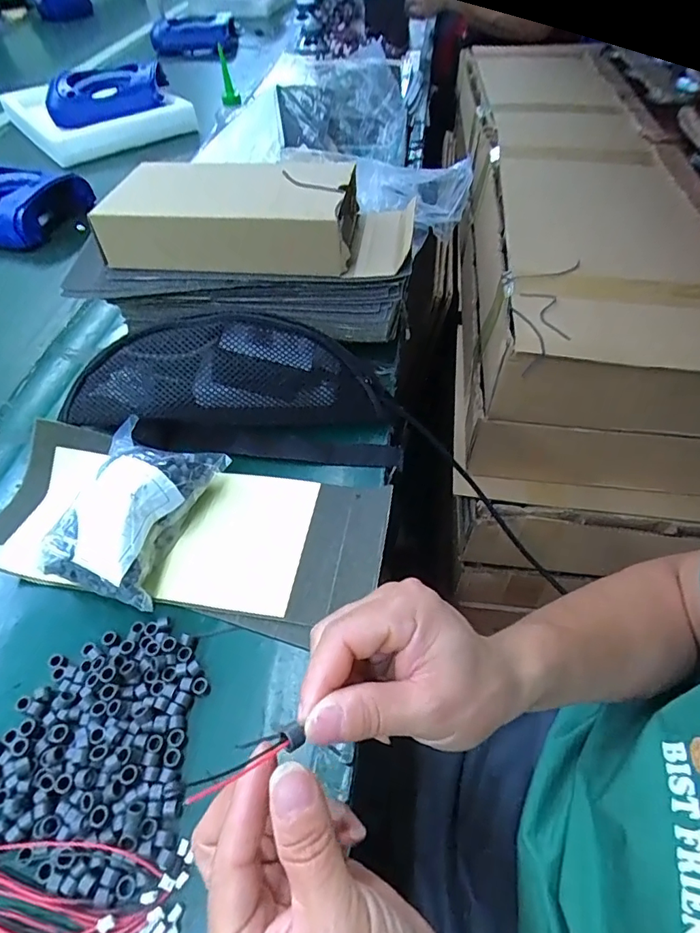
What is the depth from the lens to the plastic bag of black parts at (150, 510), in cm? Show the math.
Edges: (133, 416), (50, 575)
True size across the line of sight ~ 14.1 cm
Size in the image = sqrt((133 - 50)**2 + (575 - 416)**2) = 179 px
Focal length ~ 500 px
Distance = focal length * true size / size in the image = 500 * 14.1 / 179 = 39.4 cm
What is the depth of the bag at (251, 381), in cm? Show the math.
Edges: (60, 419), (400, 451)
True size across the line of sight ~ 30.6 cm
Size in the image = sqrt((400 - 60)**2 + (451 - 419)**2) = 342 px
Distance = focal length * true size / size in the image = 500 * 30.6 / 342 = 44.7 cm
